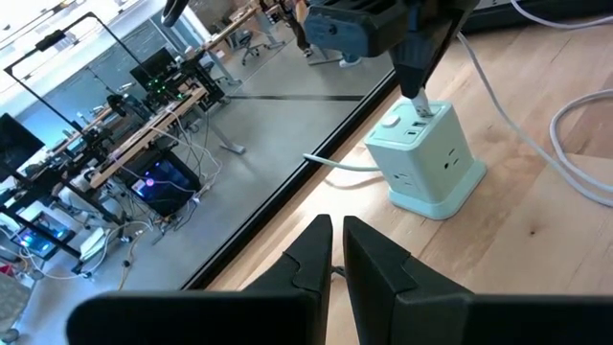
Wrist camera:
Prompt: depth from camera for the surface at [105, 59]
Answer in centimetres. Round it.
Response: Roughly 339 cm

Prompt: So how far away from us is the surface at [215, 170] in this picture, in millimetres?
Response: Roughly 3227 mm

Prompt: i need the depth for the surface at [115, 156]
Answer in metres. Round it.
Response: Roughly 2.72 m

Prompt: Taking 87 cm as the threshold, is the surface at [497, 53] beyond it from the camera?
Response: No

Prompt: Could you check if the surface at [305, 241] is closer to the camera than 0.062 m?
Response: No

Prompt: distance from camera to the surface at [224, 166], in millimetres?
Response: Roughly 3223 mm

